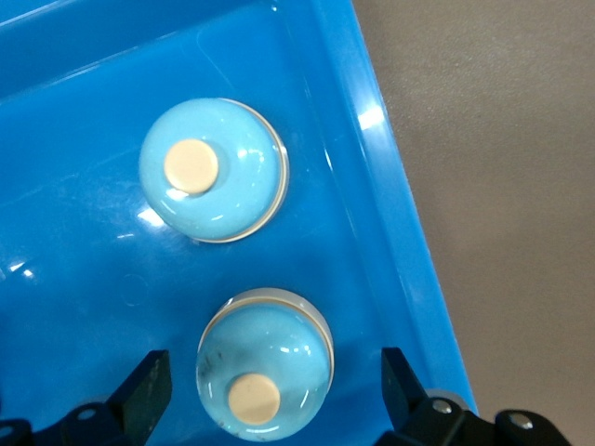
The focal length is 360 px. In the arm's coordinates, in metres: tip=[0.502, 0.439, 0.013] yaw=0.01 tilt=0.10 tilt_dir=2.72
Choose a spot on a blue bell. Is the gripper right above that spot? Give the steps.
Blue bell: at (264, 363)
Going straight down, the gripper lands at: (276, 355)
Offset right in the image ≈ 0.000 m
Offset up in the image ≈ 0.009 m, after correcting for the viewing angle (in raw pixels, the point is below the landing spot)
Image right, in the arm's axes = (cos(yaw), sin(yaw)) = (cos(0.01), sin(0.01)) = (1.000, 0.010)
Image up, in the arm's axes = (-sin(yaw), cos(yaw)) = (-0.010, 1.000)
Move = offset right × image right + offset up × image up = 0.000 × (1.000, 0.010) + 0.009 × (-0.010, 1.000) = (0.000, 0.009) m
Goal = tip + move = (0.502, 0.439) + (0.000, 0.009) = (0.502, 0.448) m
Distance to move = √(0.000² + 0.009²) = 0.009 m
Lined up (within 0.02 m)? 0.009 < 0.02, so yes
